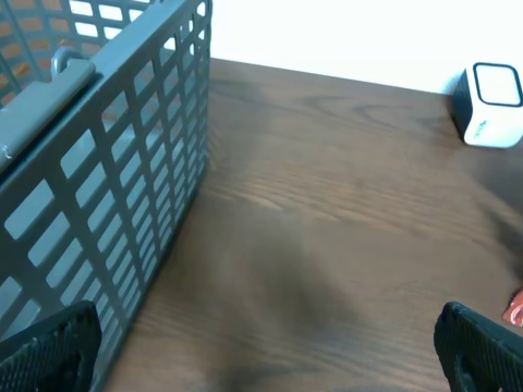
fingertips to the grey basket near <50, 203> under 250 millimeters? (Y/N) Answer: Y
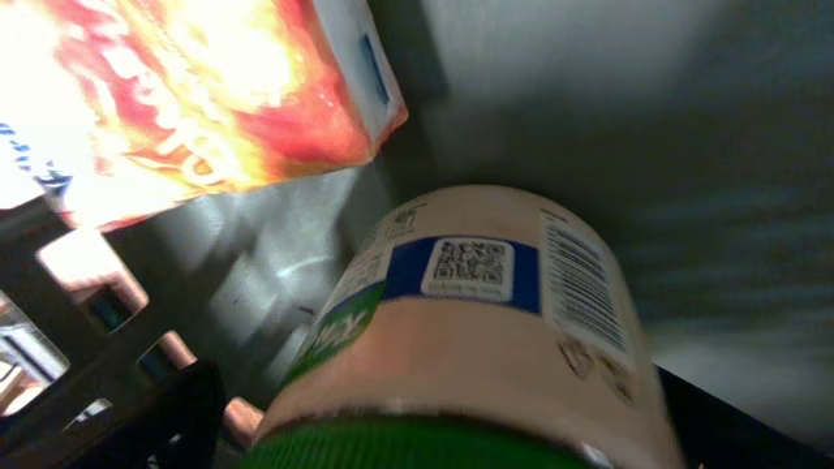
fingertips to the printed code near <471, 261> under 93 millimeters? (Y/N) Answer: Y
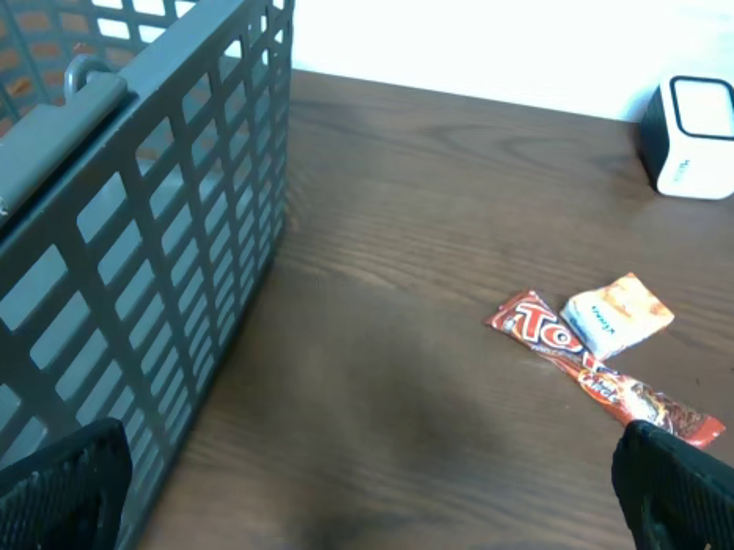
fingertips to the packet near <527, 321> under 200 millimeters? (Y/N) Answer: N
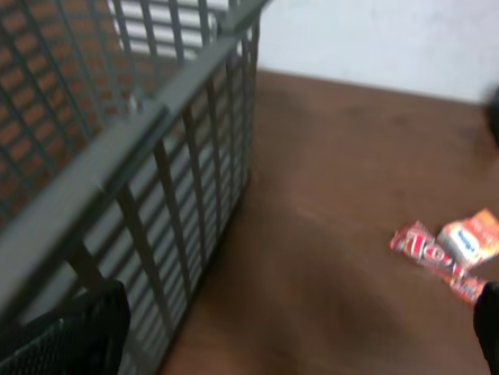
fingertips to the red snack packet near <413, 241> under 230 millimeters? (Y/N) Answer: N
